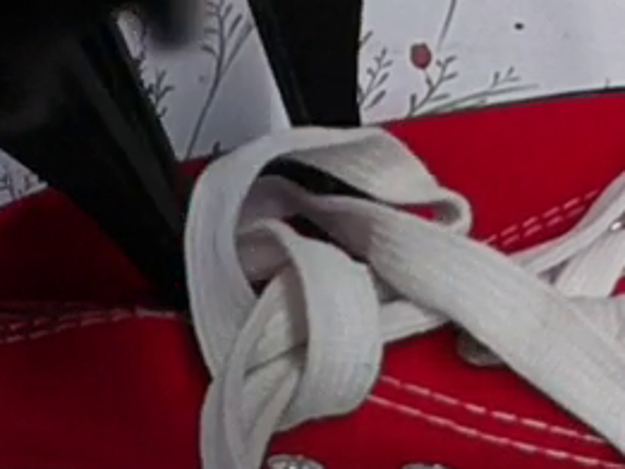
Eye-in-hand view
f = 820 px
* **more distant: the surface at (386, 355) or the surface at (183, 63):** The surface at (183, 63).
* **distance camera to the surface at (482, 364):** 10.0 cm.
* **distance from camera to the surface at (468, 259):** 9.8 cm.
